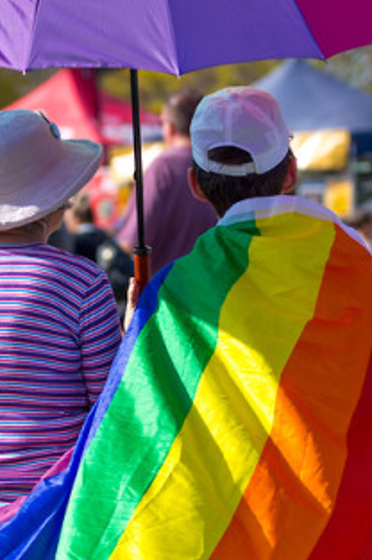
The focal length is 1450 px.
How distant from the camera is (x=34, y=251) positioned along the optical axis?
3.15 metres

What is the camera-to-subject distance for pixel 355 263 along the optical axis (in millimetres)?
2877

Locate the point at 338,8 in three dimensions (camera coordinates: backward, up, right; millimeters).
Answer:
(-2974, 544, 305)

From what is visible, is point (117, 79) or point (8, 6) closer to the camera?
point (8, 6)

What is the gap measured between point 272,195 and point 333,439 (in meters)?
0.54

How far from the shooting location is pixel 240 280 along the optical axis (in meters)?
2.83

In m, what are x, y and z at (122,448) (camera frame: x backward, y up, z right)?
(-2.76, -0.32, -0.12)

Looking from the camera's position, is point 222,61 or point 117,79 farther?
point 117,79

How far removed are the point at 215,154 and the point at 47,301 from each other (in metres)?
0.47

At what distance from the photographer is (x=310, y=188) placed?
72.4 feet

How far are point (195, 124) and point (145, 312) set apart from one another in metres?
0.43

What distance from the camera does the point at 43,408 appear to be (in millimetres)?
3063

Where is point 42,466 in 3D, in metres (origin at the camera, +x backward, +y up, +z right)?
(-3.06, -0.39, -0.30)

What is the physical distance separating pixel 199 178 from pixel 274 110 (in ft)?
0.68

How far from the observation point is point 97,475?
2.76 m

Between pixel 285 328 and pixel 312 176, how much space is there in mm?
20968

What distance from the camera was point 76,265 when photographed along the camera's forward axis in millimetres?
3119

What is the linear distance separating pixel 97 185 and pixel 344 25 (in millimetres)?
18999

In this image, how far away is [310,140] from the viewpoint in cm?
1905

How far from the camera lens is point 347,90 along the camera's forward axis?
69.4 feet

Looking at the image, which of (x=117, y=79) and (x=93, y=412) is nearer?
(x=93, y=412)
